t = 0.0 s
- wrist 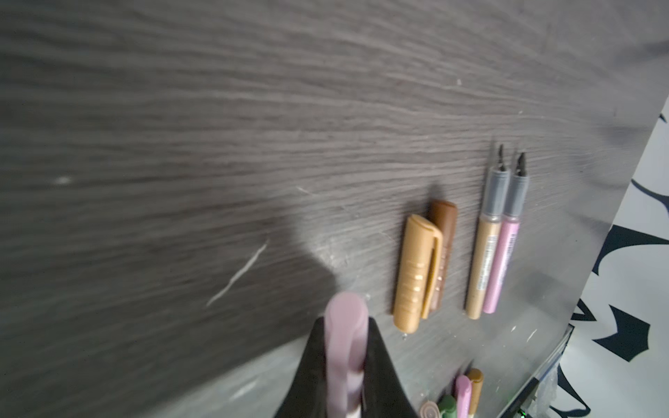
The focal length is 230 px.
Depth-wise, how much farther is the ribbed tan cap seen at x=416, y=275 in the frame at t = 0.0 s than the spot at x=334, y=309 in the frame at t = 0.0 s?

4.7cm.

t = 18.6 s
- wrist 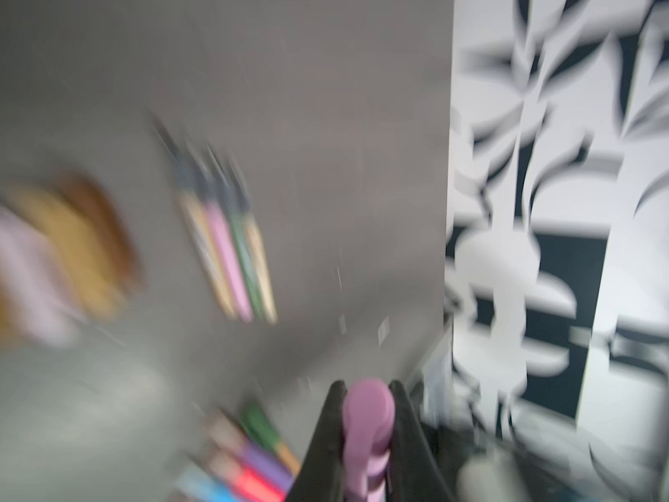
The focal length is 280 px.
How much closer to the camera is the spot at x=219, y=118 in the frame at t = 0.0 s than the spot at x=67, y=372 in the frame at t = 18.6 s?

10.9cm.

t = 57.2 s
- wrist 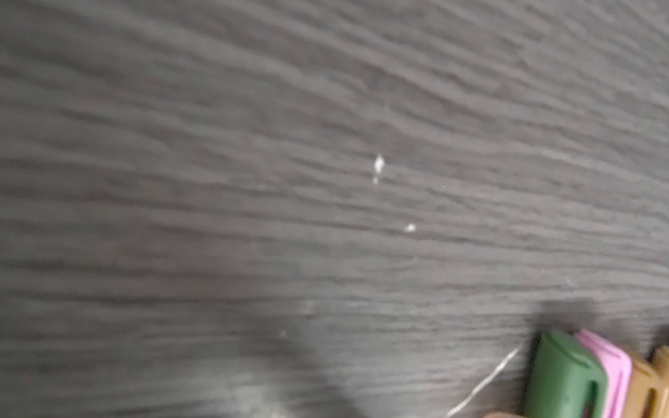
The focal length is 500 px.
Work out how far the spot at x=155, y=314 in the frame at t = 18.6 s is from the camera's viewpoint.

19.4cm.

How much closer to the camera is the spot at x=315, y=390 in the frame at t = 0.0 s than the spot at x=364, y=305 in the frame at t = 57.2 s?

2.5cm.

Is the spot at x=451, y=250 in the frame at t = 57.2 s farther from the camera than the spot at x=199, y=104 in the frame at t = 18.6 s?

No.

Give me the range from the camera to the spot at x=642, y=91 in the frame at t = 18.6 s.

40.1cm.

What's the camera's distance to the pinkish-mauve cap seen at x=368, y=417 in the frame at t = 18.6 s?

6.8cm.

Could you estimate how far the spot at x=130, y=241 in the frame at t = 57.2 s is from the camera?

6.5cm.

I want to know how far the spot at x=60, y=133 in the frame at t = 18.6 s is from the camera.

15.1cm.

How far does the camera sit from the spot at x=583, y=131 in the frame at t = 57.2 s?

10.4cm.

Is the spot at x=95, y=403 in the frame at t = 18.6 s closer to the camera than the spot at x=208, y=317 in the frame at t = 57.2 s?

No.

